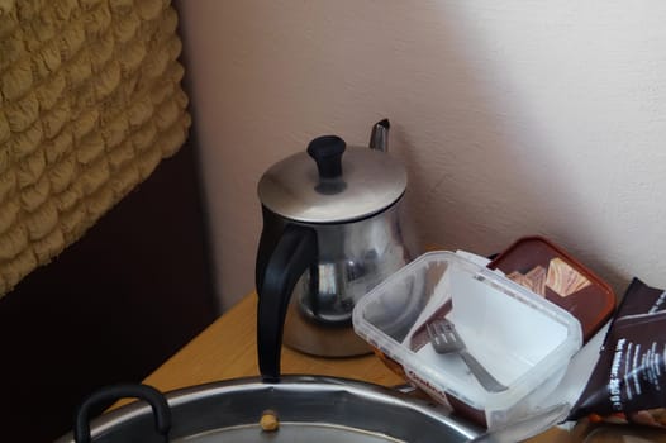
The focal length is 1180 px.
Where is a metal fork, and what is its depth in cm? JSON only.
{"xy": [457, 346], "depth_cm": 91.1}
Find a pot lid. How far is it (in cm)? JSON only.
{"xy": [332, 182], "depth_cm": 94.2}
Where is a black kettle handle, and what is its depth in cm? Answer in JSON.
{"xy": [280, 291], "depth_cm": 88.6}
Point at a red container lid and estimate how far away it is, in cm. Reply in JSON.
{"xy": [559, 280], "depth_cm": 95.5}
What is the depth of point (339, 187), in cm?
93.7
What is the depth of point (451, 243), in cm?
108.1
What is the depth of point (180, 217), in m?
1.245
